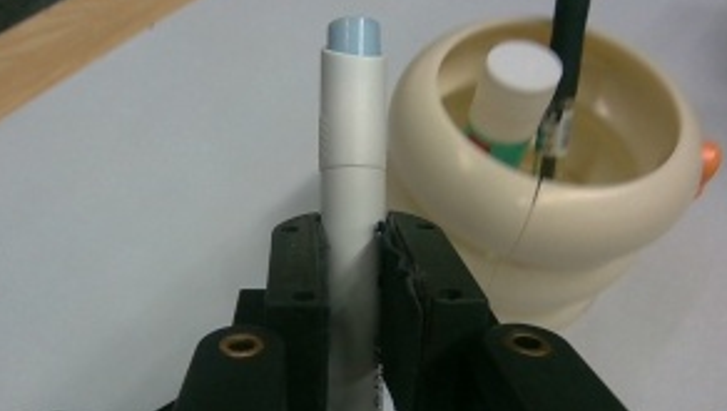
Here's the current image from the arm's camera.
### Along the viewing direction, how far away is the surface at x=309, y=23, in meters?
0.360 m

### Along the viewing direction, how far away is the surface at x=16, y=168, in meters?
0.270 m

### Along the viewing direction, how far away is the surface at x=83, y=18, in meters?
0.376 m

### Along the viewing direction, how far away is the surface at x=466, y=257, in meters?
0.190 m

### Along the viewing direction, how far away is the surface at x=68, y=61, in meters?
0.350 m

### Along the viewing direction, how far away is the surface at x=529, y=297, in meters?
0.196 m

